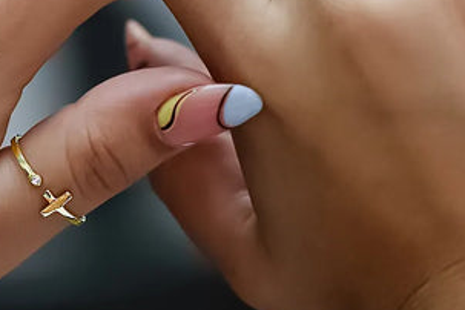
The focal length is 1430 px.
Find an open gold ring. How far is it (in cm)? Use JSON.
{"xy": [48, 195], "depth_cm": 25.1}
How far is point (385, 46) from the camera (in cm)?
23.6
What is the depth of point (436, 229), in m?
0.235
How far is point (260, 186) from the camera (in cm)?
24.8
